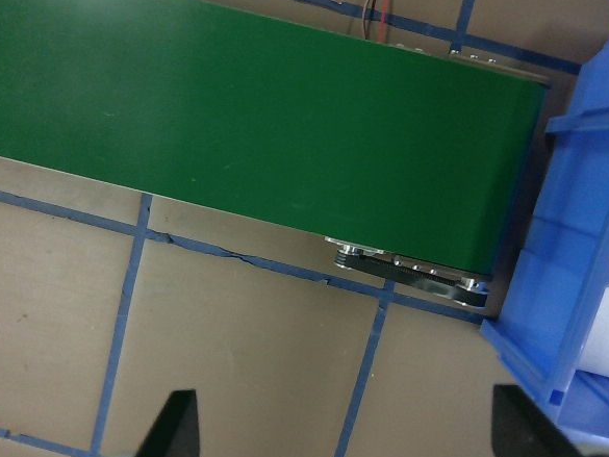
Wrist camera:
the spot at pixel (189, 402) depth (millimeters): 138
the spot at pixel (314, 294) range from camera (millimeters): 459
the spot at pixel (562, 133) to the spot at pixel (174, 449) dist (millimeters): 398
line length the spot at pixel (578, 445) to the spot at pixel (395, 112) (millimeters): 276
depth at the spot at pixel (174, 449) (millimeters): 121
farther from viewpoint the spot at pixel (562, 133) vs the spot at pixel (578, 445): spot at pixel (562, 133)
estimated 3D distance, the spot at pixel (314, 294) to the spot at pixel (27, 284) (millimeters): 277
